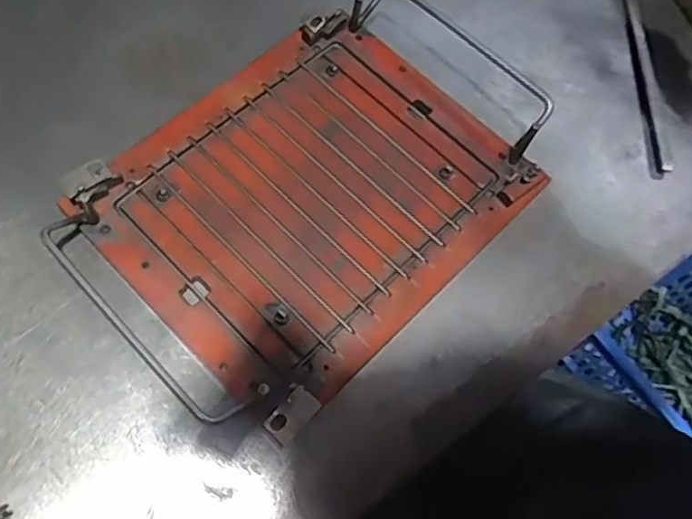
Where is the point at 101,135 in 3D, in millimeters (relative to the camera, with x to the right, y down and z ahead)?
(-196, -100, 476)

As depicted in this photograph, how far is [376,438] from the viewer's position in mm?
429

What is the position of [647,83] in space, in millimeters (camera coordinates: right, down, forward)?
(255, -150, 570)

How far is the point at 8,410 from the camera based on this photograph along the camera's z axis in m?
0.39

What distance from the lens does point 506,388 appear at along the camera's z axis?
0.46 m

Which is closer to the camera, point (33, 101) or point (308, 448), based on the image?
point (308, 448)

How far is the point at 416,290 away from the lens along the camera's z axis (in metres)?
0.46

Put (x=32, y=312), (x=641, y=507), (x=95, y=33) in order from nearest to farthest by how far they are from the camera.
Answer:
(x=641, y=507), (x=32, y=312), (x=95, y=33)

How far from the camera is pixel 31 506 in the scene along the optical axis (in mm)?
366

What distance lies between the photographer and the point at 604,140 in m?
0.56

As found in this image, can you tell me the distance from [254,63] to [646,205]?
0.35m

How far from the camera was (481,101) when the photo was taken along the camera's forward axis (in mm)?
558

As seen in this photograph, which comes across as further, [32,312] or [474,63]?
[474,63]

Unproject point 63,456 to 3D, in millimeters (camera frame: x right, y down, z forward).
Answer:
(-186, 130, 383)

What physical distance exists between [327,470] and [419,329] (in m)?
0.12

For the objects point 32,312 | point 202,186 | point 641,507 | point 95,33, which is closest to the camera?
point 641,507

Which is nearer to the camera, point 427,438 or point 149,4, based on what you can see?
point 427,438

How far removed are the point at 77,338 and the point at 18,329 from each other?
0.04 meters

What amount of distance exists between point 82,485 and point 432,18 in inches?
17.88

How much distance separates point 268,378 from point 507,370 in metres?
0.18

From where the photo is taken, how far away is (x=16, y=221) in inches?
17.34

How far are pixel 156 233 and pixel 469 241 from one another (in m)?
0.24

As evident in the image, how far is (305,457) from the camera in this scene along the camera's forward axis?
0.41 metres
